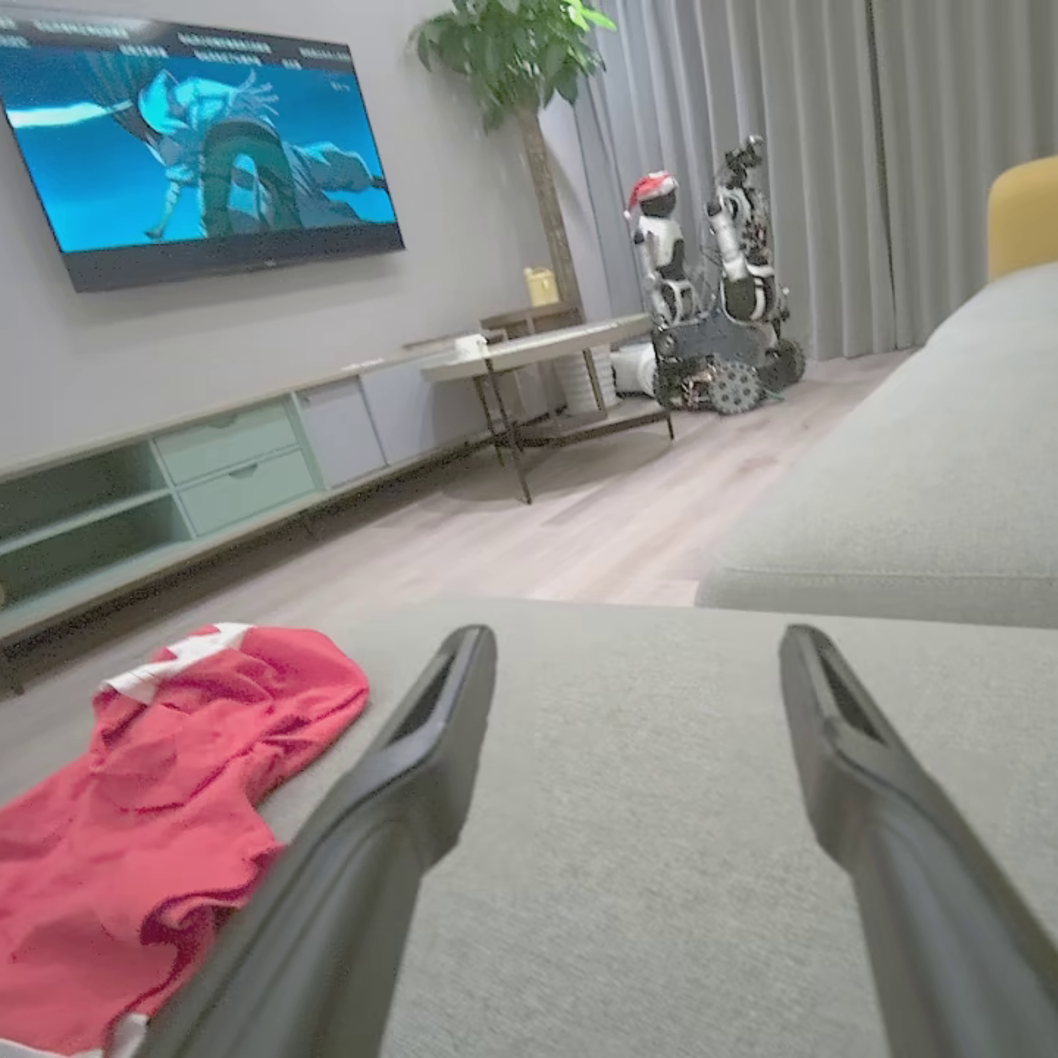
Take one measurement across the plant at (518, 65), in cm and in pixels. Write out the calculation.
Actual size ≈ 73.3 cm
Opposite edges: (425, 65), (601, 65)
Apparent size = 601 − 425 = 176 px
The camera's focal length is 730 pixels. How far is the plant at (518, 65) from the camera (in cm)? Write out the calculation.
Depth = focal length × actual size ÷ apparent size = 730 × 73.3 ÷ 176 = 304.0 cm
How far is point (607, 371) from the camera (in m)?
3.604
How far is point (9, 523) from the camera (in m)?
1.734
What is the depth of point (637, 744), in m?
0.340
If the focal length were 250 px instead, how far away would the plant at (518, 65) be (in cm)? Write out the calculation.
Depth = focal length × actual size ÷ apparent size = 250 × 73.3 ÷ 176 = 104.1 cm
